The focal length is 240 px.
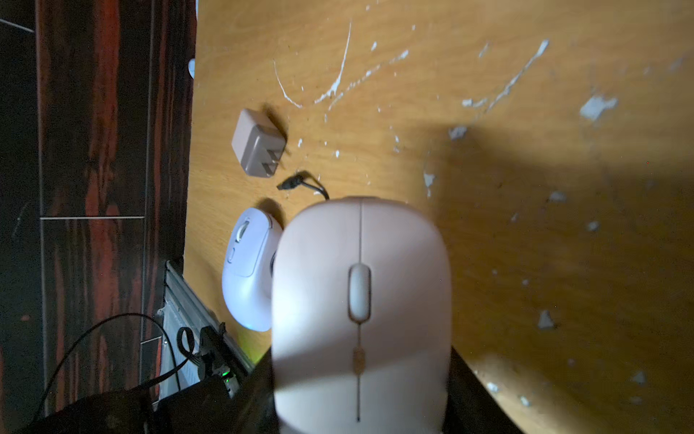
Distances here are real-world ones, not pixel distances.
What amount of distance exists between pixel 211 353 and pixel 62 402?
1.140ft

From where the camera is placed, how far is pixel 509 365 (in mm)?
107

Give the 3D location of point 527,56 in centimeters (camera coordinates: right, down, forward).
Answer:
(7.5, -6.3, 10.4)

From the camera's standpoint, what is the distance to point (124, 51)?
36.9 cm

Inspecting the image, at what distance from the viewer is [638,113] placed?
3.29 inches

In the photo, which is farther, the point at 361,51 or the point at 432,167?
the point at 361,51

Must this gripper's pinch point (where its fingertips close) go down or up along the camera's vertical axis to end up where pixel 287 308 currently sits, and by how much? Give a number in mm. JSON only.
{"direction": "up", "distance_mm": 25}

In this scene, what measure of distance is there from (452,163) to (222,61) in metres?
0.320

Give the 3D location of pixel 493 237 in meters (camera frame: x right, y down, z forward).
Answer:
(0.066, 0.010, 0.112)

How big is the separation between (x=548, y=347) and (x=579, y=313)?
0.017m

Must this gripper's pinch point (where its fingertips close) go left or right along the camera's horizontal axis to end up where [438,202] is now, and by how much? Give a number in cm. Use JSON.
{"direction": "right", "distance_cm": 4.6}

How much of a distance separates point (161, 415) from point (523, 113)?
0.330 m

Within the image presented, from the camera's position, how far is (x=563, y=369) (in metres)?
0.095

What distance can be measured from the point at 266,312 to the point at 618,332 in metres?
0.219

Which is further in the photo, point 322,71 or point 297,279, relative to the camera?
point 322,71

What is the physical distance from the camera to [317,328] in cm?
6.8

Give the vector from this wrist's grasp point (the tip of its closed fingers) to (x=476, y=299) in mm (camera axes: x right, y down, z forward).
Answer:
(60, -13, 21)

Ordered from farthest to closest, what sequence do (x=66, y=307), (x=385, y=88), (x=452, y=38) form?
(x=66, y=307), (x=385, y=88), (x=452, y=38)

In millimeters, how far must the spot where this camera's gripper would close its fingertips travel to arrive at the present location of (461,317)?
60

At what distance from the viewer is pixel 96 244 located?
1.277 ft

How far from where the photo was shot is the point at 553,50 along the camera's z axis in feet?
0.322

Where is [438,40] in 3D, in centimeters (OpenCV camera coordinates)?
(4.6, -8.6, 12.8)

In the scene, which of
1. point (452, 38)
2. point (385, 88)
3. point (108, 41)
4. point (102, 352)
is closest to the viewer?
point (452, 38)

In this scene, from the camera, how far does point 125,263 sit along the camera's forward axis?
42.1 cm

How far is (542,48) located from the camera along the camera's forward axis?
100 millimetres

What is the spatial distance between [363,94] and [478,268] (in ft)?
0.395

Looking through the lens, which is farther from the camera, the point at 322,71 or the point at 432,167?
the point at 322,71
